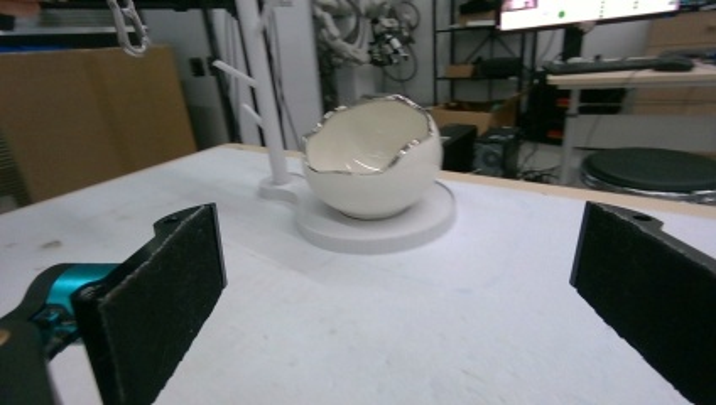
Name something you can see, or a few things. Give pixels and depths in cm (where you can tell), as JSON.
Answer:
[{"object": "bowl", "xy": [372, 166]}, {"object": "post", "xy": [260, 93], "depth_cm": 42.4}, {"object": "ring", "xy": [127, 27]}]

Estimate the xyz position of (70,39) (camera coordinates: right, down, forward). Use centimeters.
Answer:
(-154.3, -87.2, 195.5)

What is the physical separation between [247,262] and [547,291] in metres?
0.243

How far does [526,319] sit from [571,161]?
1720 millimetres

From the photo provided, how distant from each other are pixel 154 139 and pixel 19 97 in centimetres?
59.6

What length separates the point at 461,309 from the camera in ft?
0.812

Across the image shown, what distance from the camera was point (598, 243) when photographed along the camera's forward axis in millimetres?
82

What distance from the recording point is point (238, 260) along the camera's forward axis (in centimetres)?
33.3

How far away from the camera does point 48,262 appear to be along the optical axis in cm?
36.2

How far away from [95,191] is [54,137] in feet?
5.273

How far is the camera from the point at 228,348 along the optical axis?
235mm

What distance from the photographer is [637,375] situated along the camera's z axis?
190 millimetres

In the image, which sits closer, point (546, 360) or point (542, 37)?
point (546, 360)

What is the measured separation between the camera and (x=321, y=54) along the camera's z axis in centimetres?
295.2

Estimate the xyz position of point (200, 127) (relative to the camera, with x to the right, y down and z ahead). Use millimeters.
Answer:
(-1122, -531, 2608)

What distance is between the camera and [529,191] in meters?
0.452

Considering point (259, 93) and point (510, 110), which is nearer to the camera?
point (259, 93)

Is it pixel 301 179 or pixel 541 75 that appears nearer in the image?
pixel 301 179
